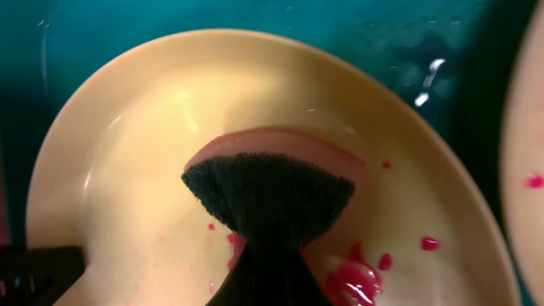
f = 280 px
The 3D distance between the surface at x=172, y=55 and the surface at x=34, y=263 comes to 108mm.
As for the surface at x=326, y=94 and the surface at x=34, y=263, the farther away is the surface at x=34, y=263.
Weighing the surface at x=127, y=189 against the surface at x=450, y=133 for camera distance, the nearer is the surface at x=450, y=133.
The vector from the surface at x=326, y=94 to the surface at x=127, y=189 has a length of 101mm.
